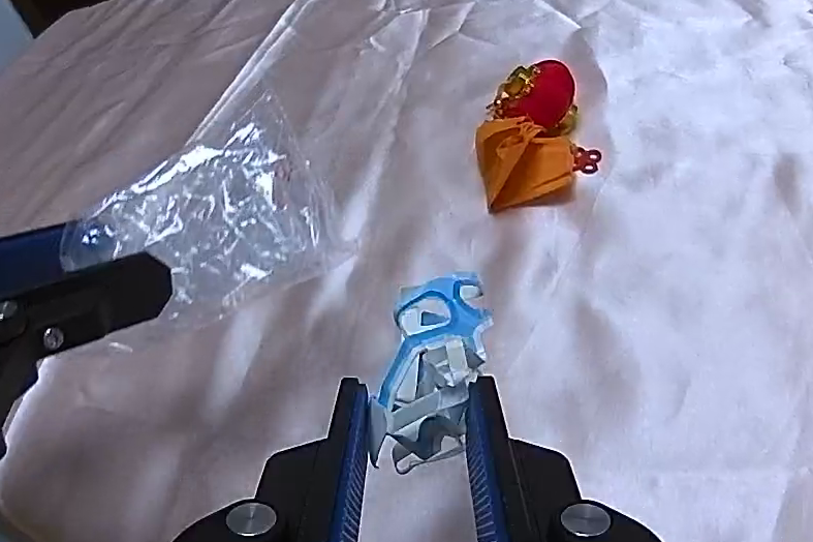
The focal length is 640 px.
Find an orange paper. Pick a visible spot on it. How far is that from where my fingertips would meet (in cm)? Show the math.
Where the fingertips would meet: at (415, 423), depth ≈ 12.9 cm
Orange paper: at (523, 164), depth ≈ 26.5 cm
Forward = object depth - fingertip depth = 26.5 - 12.9 = 13.6 cm
Right of the fingertips ≈ 4.7 cm
Down from the fingertips ≈ -7.2 cm
Total distance = √(forward² + right² + down²) = √(13.6² + 4.7² + (-7.2)²) = 16.1 cm
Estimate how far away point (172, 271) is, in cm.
17.8
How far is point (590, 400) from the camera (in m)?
0.201
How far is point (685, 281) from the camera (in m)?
0.218
